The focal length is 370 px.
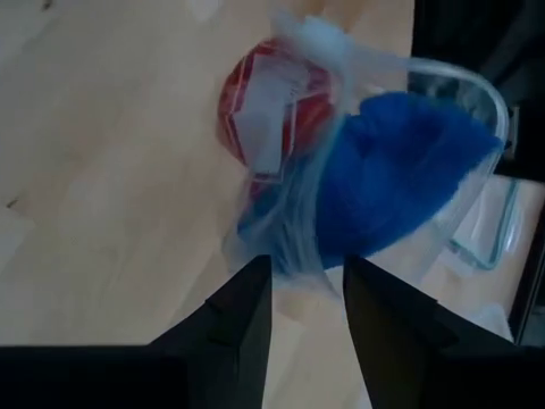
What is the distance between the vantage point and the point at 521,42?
4.68 inches

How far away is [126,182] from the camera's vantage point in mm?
303

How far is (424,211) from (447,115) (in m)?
0.030

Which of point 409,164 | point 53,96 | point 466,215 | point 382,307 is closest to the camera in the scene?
point 382,307

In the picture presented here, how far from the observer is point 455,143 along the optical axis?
10.9cm

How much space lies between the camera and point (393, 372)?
71 millimetres

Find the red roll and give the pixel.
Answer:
[269,92]

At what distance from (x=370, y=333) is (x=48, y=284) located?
26.8 cm

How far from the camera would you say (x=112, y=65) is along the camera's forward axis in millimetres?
303

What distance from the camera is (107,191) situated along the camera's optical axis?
0.295m

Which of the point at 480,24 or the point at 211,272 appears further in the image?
the point at 211,272

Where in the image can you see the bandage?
(404,170)

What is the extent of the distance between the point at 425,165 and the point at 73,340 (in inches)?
11.03

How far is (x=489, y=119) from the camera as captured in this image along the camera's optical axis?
0.118m

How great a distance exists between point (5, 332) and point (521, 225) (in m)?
0.683

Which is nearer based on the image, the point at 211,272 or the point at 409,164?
the point at 409,164

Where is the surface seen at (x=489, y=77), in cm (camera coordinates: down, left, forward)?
(-4.1, -7.0, 11.8)

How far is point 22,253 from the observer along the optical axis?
0.865 ft

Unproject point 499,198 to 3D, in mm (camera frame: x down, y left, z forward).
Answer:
(-10, -346, 560)
